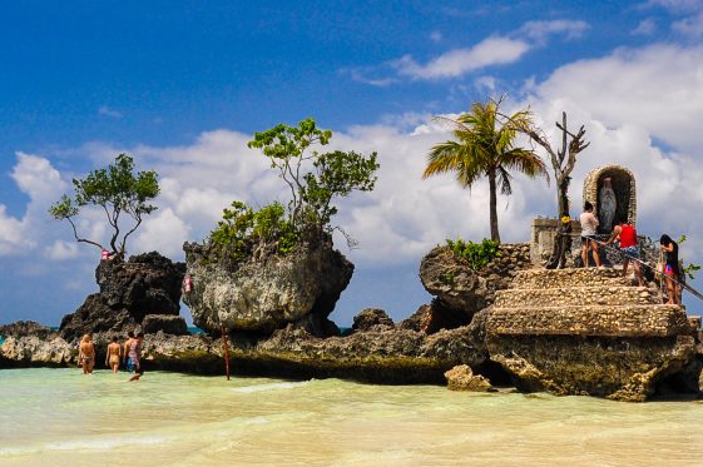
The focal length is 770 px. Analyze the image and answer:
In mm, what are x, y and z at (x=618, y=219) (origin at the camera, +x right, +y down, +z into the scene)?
(6166, -287, 18131)

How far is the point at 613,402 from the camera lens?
1513 centimetres

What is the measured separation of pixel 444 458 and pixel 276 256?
48.3 ft

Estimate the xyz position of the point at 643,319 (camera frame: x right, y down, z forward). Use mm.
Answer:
(5562, 1669, 14775)

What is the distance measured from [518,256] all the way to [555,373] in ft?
15.0

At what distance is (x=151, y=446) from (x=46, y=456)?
131 cm

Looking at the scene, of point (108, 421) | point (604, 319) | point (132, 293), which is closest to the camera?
point (108, 421)

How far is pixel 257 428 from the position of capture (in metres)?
11.5

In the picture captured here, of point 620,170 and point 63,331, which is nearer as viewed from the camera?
point 620,170

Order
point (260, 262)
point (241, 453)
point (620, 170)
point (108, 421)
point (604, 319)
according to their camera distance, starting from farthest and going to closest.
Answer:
point (260, 262) > point (620, 170) > point (604, 319) > point (108, 421) > point (241, 453)

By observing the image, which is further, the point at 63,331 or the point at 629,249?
the point at 63,331

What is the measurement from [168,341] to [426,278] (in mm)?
10071

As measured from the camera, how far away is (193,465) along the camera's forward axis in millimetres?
8277

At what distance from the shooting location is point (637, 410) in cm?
1388

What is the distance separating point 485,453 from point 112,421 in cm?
677

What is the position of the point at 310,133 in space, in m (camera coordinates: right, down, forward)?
(-1.25, -2.95, 23.41)

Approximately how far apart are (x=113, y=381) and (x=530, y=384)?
12.6 meters

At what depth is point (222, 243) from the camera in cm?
2389

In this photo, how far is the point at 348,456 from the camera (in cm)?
884

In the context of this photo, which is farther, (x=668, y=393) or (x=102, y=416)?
(x=668, y=393)

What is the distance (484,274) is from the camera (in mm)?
20065

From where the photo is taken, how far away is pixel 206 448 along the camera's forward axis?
9454 mm

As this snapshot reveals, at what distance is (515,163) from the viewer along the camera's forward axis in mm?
22316
